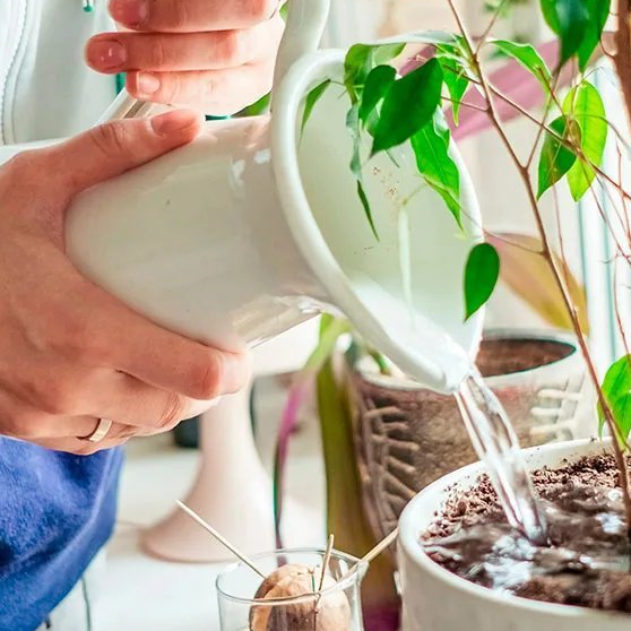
<question>does the toothpick in seed at (221, 538) exceed 200 centimetres in distance from the camera
True or false?</question>
<answer>False.</answer>
<question>Could you check which is nearer to the camera, the second plant pot at (437, 428) or point (221, 448)?</question>
<answer>The second plant pot at (437, 428).</answer>
<question>140 centimetres: is point (413, 248) farther than that from the camera? True or false?</question>
<answer>False.</answer>
<question>Depth estimate for point (328, 183), please. A rough figure will do. Say it as you would aloud.</question>
<answer>Sixty-three centimetres.</answer>
<question>What's the depth of point (57, 216) in this frame? A rough figure will do. Say it as you would aloud.</question>
<answer>Sixty-three centimetres.</answer>
<question>Please give distance of the second plant pot at (437, 428) from point (328, 183). A rough figure will do. Say it as you would aloud.</question>
<answer>Twenty-four centimetres.</answer>
<question>Could you tell me how far apart point (413, 248) and the toothpick in seed at (221, 538) really are? A rough figure will do. Say it as you would aloud.</question>
<answer>Twenty-five centimetres.</answer>
